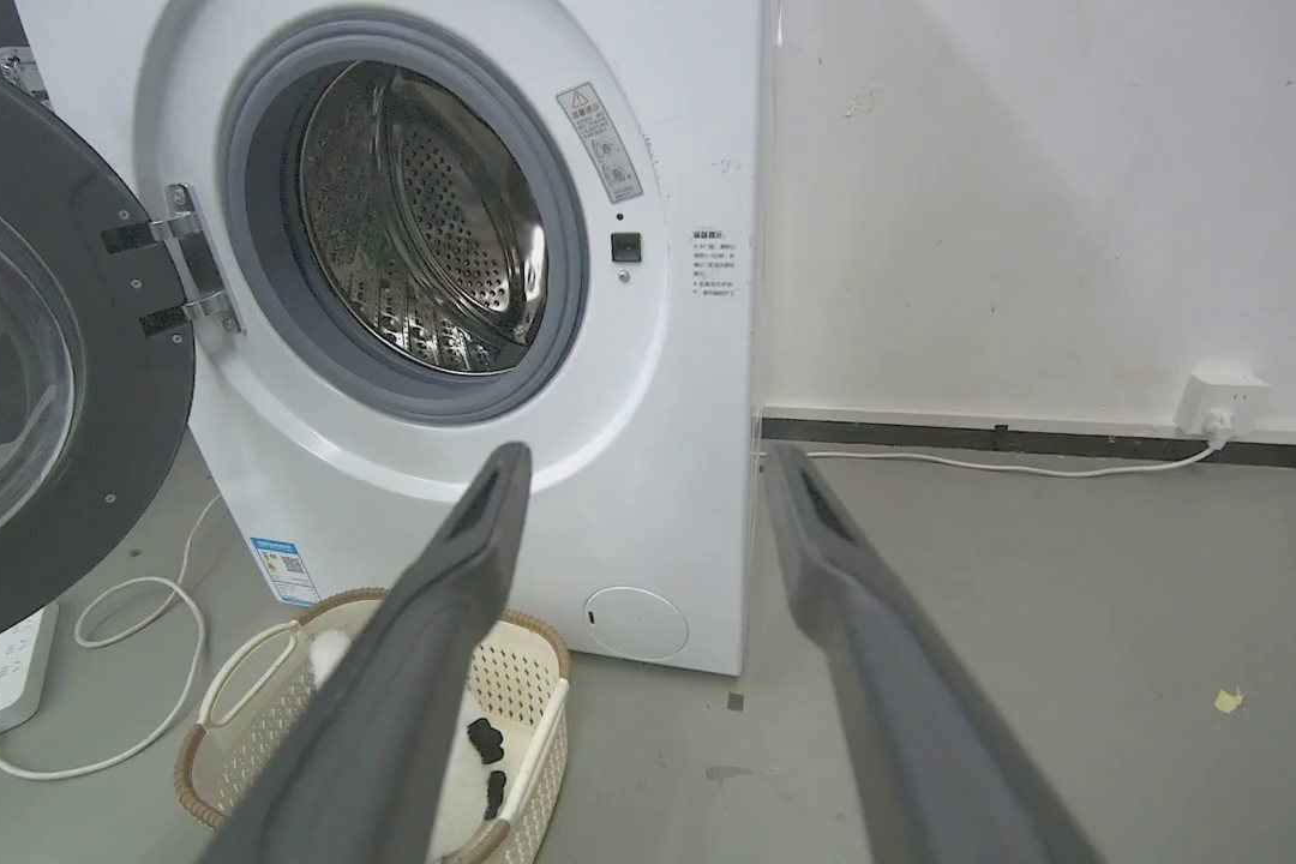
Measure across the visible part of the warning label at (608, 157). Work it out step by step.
Physical span ≈ 8.1 cm
Opposite edges: (573, 89), (630, 198)
Span in pixels = √((630 - 573)² + (198 - 89)²) = 123 px
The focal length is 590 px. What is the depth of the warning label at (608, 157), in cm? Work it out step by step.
Depth = focal length × physical span / span in pixels = 590 × 8.1 / 123 = 38.9 cm
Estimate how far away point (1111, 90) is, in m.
0.725
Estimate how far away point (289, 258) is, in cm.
57.2
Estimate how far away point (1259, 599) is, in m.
0.689
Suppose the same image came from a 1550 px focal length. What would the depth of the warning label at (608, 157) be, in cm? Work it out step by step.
Depth = focal length × physical span / span in pixels = 1550 × 8.1 / 123 = 102.1 cm
